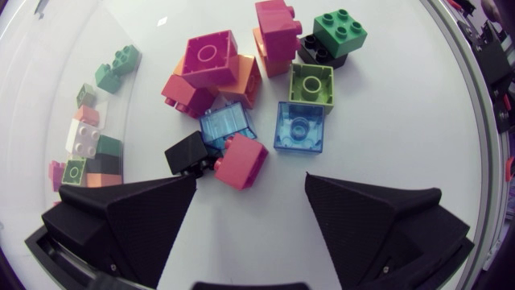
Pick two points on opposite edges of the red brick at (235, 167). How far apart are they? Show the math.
Actual size ≈ 3.1 cm
Edges: (227, 184), (250, 138)
Apparent size = √((250 - 227)² + (184 - 138)²) = 51 px
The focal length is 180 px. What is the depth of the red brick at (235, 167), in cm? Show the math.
Distance from the camera = focal length × actual size / apparent size = 180 × 3.1 / 51 = 10.9 cm
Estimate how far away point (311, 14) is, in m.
0.16
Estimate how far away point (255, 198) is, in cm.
13.1
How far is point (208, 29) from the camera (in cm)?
18.1
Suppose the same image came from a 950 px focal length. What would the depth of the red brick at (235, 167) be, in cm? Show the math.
Distance from the camera = focal length × actual size / apparent size = 950 × 3.1 / 51 = 57.7 cm
